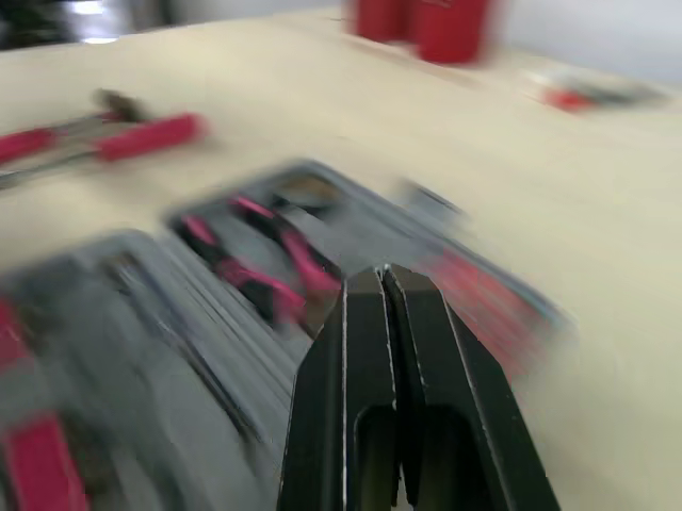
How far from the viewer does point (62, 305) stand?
20.0 centimetres

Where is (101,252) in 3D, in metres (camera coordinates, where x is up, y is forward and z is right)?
(0.002, 0.223, -0.129)

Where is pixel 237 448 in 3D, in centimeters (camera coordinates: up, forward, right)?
(-6.9, 14.9, -3.8)

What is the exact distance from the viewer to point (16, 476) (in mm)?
138

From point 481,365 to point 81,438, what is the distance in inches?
6.09

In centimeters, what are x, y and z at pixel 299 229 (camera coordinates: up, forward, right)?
(1.6, 24.7, -2.4)

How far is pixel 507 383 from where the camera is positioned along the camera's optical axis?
6.1cm

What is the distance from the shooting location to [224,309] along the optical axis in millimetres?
196

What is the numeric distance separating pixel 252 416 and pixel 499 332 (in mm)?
111

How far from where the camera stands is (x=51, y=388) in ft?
0.545

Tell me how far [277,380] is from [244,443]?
2.7cm

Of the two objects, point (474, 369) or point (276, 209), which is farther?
point (276, 209)

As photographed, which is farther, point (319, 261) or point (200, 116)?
point (200, 116)

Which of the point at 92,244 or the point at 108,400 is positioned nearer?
the point at 108,400

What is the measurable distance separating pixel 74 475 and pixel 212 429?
0.152ft

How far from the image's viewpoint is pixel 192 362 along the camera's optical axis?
0.175m

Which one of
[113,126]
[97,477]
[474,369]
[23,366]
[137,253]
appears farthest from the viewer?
[113,126]

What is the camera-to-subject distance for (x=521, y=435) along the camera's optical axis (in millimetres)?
56

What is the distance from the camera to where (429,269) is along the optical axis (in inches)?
8.61

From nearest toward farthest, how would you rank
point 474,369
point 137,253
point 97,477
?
point 474,369, point 97,477, point 137,253

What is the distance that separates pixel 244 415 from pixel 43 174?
28.5cm

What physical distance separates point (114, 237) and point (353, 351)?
0.690 ft

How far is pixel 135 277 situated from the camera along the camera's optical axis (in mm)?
212
